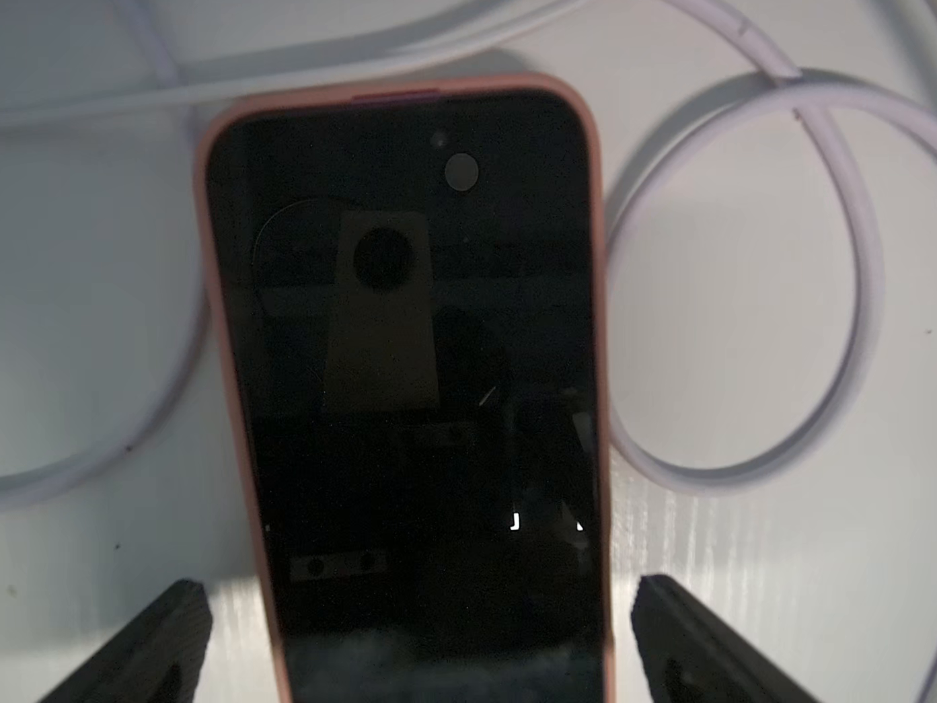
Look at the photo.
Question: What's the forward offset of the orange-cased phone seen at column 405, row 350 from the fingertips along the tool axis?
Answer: 10mm.

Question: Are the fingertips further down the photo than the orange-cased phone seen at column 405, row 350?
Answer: Yes.

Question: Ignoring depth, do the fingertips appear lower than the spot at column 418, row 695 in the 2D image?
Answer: No.

